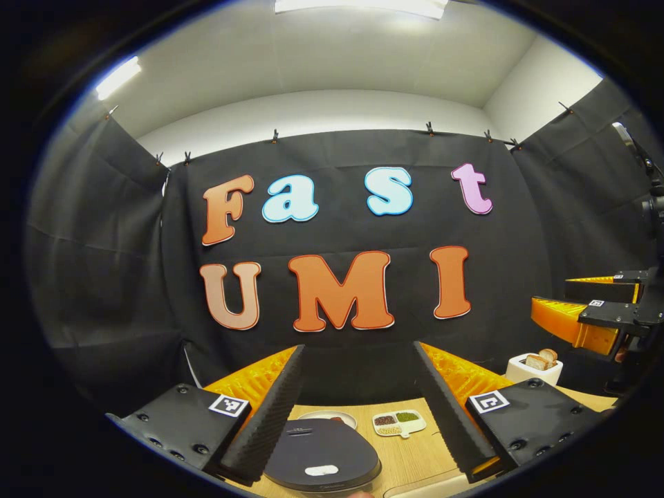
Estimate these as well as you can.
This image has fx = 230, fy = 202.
how far away is the round plate @ (337,417) from the camera in this shot
[cm] 54.8
how far away is the spot at (317,118) from the camera in this shot
[cm] 120.2
how far away is the spot at (342,342) from the camera in this shot
[cm] 69.5
how far away is the spot at (466,157) from the camera in this shot
[cm] 79.0
how far away is the spot at (397,273) from the camera in this shot
[cm] 71.3
how far away is the spot at (212,328) from the camera in this shot
[cm] 75.9
The spot at (344,110) is how far from the camera in cm? 121.2
